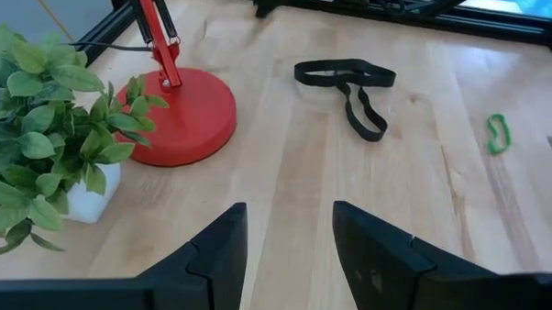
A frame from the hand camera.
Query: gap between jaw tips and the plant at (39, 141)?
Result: Around 5.9 inches to the plant at (39, 141).
